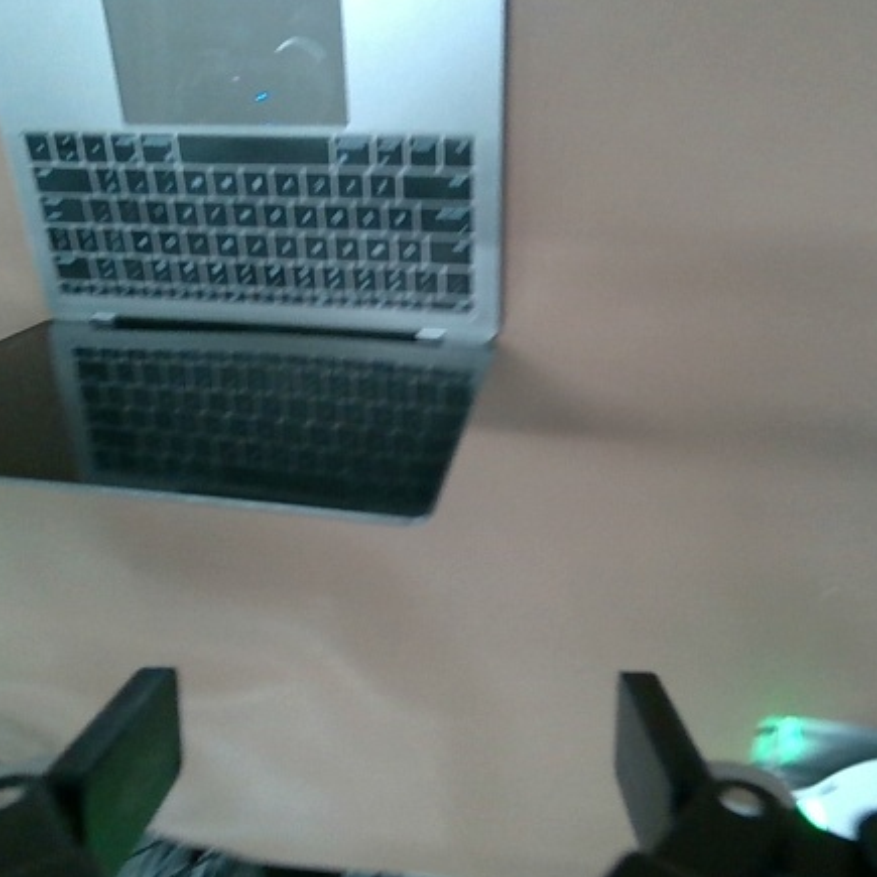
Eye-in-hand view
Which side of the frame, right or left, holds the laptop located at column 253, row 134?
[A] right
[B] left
[B]
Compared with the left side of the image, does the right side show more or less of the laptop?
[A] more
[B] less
[B]
